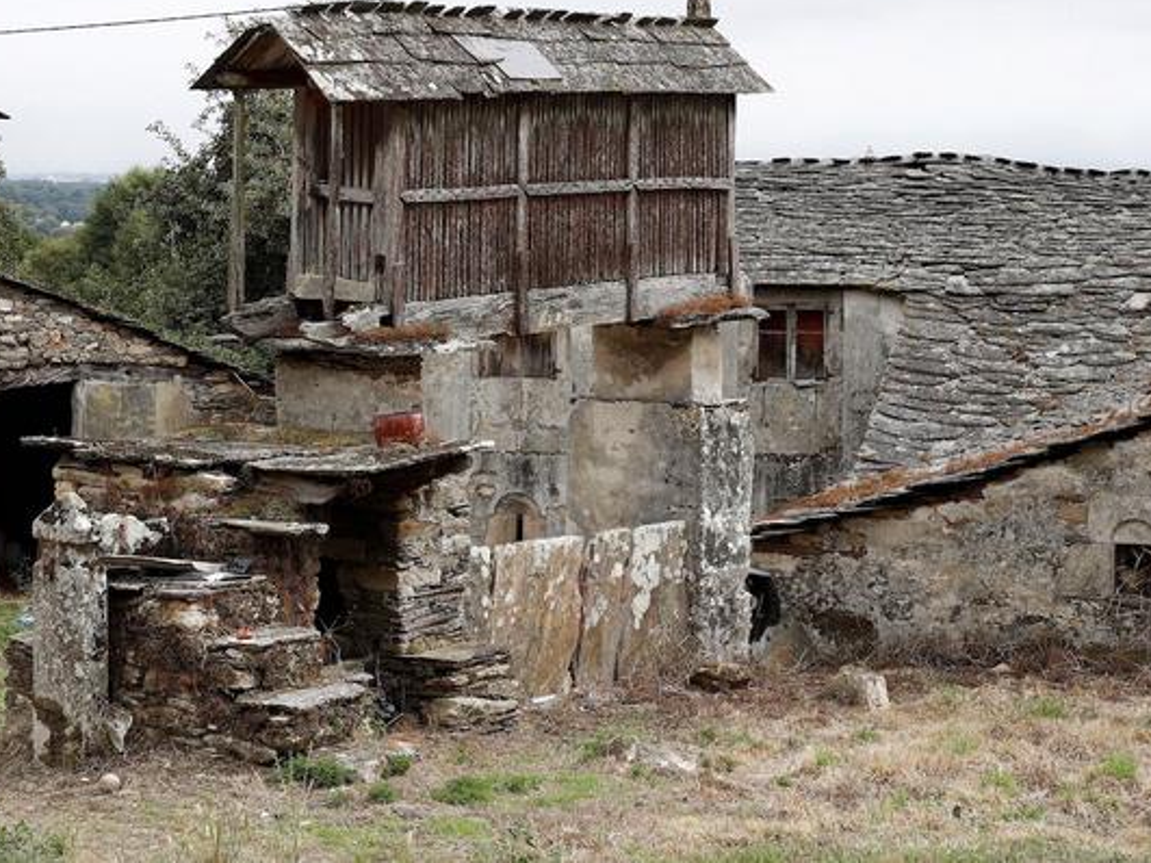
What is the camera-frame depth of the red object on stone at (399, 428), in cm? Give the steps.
Edge pixels: (373, 428), (425, 428)
Real size parallel to the image plane: about 35.5 cm
Size in the image = 425 - 373 = 52 px
Focal length: about 2150 px
Distance from the camera = focal length * real size / size in the image = 2150 * 35.5 / 52 = 1467.8 cm
